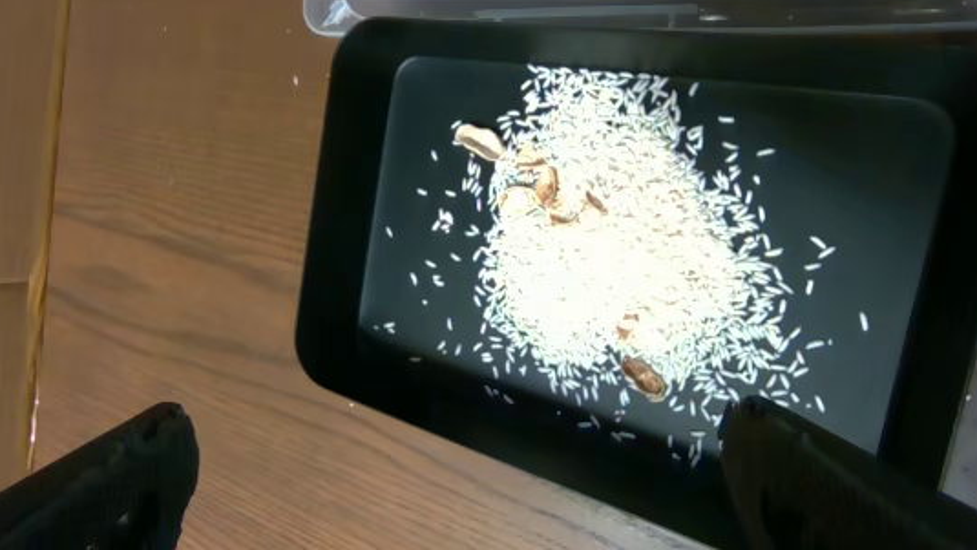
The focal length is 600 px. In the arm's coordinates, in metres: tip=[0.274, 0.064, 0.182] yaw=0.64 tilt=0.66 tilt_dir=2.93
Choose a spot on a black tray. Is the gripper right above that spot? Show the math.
Black tray: pixel (901, 119)
Spot straight below the gripper: (644, 306)
Offset right in the picture ≈ 0.094 m
Offset up in the picture ≈ 0.076 m
Picture right, in the arm's axes = (cos(yaw), sin(yaw)) = (cos(0.64), sin(0.64)) = (0.802, 0.597)
Picture up, in the arm's axes = (-sin(yaw), cos(yaw)) = (-0.597, 0.802)
Move = offset right × picture right + offset up × picture up = 0.094 × (0.802, 0.597) + 0.076 × (-0.597, 0.802) = (0.030, 0.117) m
Goal = tip + move = (0.274, 0.064) + (0.030, 0.117) = (0.304, 0.181) m
Length of the move = √(0.030² + 0.117²) = 0.121 m
Lined up (within 0.02 m)? 0.121 ≥ 0.02, so no
